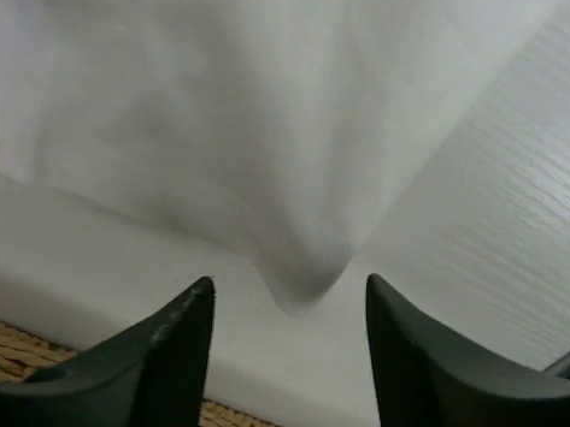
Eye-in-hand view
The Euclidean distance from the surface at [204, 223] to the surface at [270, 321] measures 5.5 centimeters.
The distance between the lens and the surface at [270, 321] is 19.4 centimeters.
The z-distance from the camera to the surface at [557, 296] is 18.2 centimeters.
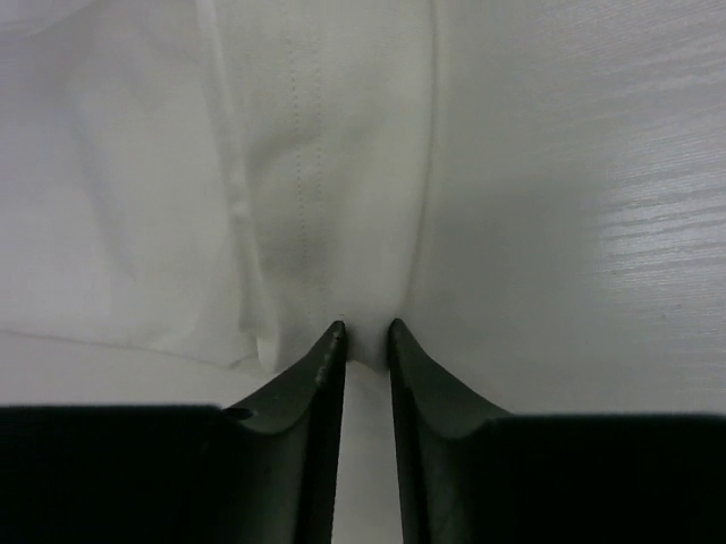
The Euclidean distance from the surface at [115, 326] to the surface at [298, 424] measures 18.1 centimeters.
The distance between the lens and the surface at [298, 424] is 6.7 centimeters.
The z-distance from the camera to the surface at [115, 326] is 21.0 centimeters.
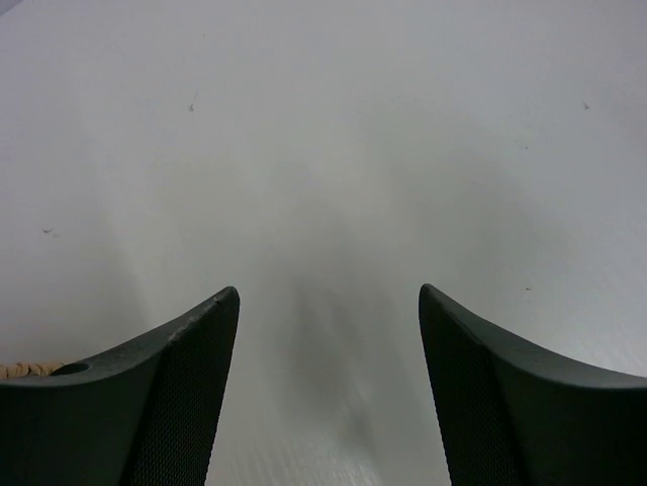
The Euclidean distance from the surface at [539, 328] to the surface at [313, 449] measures 12.0 centimeters.
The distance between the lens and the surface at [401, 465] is 17.9 centimeters.
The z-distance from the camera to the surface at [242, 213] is 23.3 centimeters.
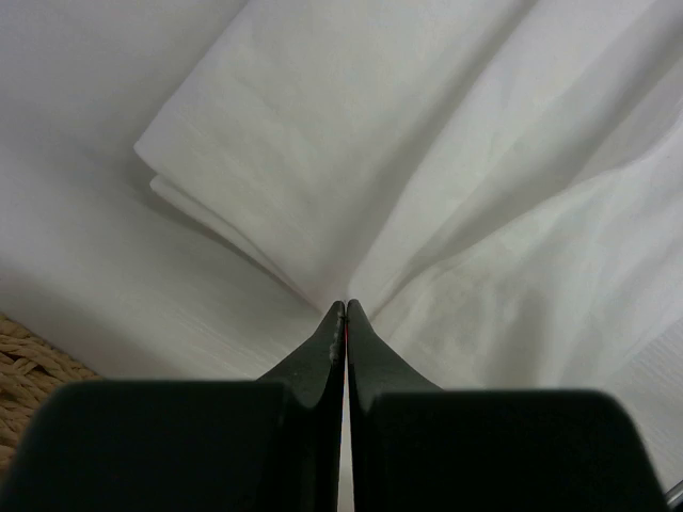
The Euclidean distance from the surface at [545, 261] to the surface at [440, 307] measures 5.1 centimeters.
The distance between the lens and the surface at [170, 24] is 14.5 centimeters.
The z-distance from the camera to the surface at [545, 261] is 18.4 centimeters.
